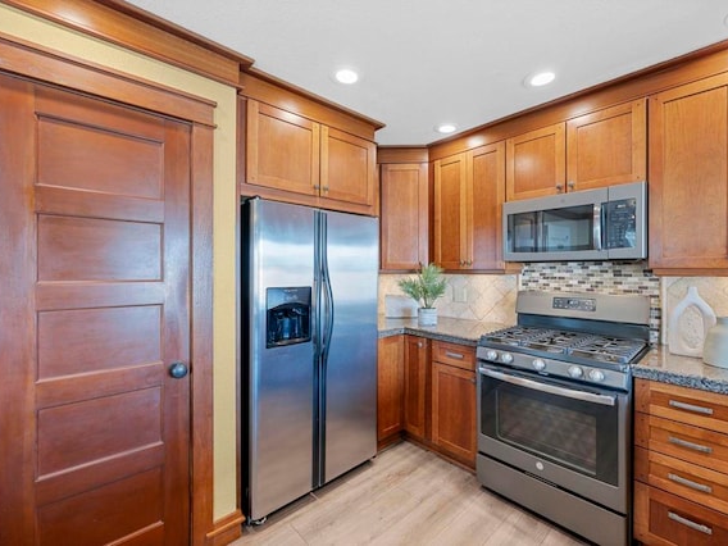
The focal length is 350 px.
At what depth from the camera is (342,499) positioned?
2.20m

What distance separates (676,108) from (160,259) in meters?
2.73

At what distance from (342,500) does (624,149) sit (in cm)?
269

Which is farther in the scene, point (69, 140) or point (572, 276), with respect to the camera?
point (572, 276)

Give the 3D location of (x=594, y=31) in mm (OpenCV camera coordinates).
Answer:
(1053, -1104, 1602)

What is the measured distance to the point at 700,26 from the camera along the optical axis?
5.13 ft

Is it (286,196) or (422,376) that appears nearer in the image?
(286,196)

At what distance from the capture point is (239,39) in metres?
1.70

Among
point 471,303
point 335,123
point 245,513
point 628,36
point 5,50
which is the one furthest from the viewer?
point 471,303

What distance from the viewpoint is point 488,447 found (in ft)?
7.28

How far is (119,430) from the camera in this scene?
157 cm

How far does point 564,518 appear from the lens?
188cm

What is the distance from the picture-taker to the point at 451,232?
296cm

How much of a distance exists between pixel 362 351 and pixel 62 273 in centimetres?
163

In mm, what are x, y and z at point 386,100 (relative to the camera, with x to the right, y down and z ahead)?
(148, -1119, 2301)

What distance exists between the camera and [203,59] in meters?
1.75

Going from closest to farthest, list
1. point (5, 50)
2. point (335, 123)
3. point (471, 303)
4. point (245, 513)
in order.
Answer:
point (5, 50)
point (245, 513)
point (335, 123)
point (471, 303)

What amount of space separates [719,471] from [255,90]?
9.48 feet

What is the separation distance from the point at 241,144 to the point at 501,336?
6.39ft

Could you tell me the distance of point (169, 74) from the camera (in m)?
1.67

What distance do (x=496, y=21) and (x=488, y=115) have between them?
1.04 metres

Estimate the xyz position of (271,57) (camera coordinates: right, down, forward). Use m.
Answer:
(-0.48, -1.12, 1.85)

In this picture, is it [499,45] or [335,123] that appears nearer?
[499,45]
